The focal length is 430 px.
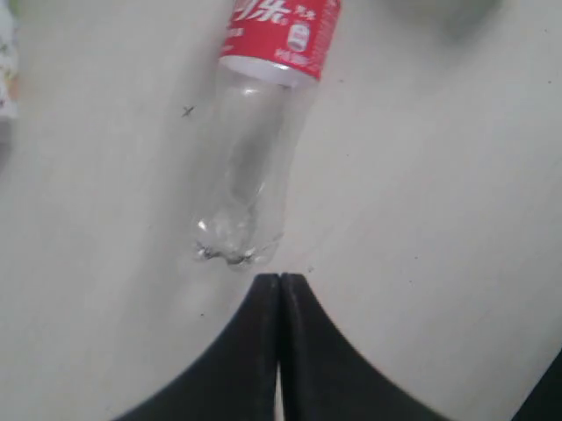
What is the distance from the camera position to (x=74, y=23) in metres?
0.290

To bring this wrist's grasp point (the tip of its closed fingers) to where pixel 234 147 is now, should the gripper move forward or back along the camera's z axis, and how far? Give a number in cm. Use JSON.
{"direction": "forward", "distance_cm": 17.8}

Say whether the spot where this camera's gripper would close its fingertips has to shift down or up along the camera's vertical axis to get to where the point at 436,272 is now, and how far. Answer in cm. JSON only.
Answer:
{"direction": "down", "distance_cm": 2.6}

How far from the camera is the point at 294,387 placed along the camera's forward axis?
0.245 ft

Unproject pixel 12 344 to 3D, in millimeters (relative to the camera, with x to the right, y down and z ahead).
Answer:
(-186, 107, 304)

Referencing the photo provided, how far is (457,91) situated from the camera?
30.0 centimetres

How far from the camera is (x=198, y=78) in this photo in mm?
294

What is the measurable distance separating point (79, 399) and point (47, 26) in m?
0.257

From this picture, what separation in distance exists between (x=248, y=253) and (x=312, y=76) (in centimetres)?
12.9

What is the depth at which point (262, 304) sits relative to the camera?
0.314 ft

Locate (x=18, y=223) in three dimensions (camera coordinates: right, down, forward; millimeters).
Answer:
(-178, 22, 297)

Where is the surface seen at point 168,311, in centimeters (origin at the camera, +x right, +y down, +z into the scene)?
(-7.8, 8.5, 30.5)

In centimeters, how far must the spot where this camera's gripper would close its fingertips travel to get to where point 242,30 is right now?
16.9

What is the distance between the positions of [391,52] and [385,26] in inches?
0.69

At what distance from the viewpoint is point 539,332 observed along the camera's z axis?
314 mm

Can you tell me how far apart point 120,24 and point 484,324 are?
326 millimetres

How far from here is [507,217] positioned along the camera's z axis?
30.7 cm

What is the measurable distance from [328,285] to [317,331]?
0.227m

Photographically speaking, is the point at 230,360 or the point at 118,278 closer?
the point at 230,360

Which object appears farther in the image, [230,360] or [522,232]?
[522,232]

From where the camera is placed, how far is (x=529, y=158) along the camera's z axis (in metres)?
0.304

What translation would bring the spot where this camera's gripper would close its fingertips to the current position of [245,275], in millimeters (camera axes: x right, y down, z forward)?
(-26, 28, 185)

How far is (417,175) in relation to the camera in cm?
30.3
